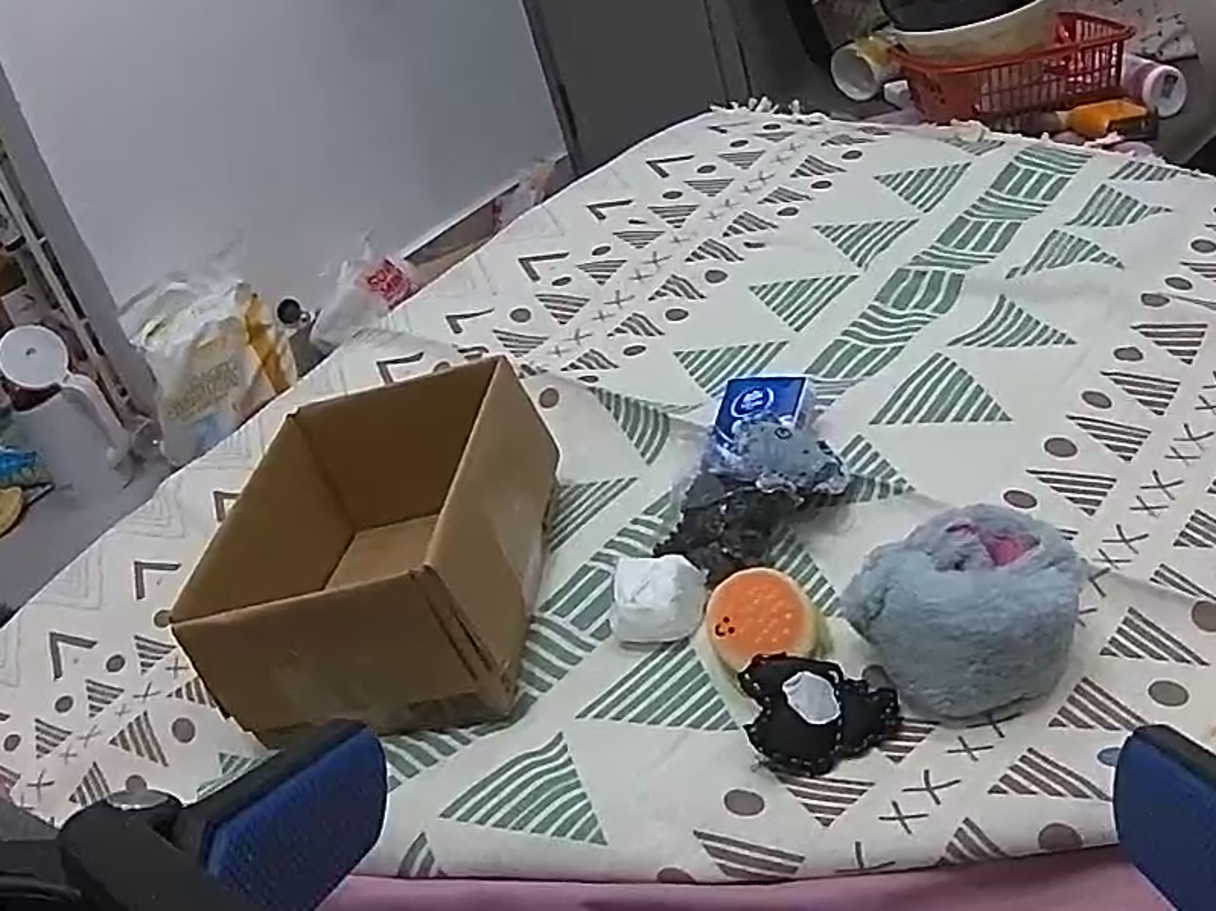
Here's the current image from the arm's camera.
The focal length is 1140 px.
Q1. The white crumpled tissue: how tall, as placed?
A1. 1.3 in.

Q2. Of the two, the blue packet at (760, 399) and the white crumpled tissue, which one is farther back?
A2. The blue packet.

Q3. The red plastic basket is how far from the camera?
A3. 36.4 in.

